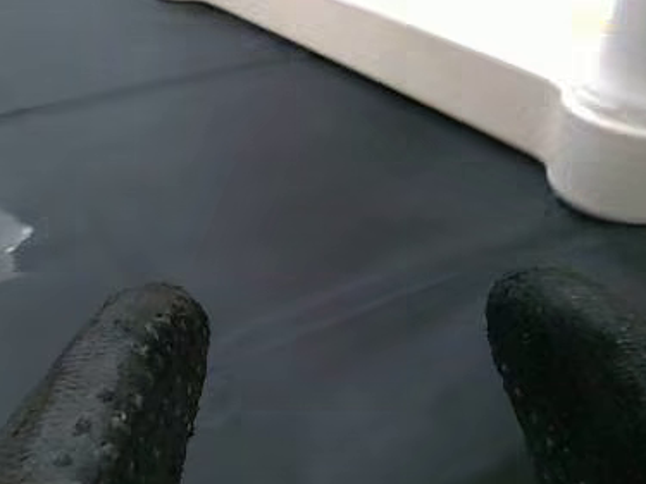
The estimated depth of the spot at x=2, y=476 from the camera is 0.059 m.
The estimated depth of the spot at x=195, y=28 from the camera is 0.417 m.
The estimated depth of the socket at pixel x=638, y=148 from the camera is 0.245 m.
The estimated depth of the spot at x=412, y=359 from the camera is 0.207 m.
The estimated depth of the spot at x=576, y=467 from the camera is 0.078 m.
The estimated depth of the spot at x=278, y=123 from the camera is 0.317 m.
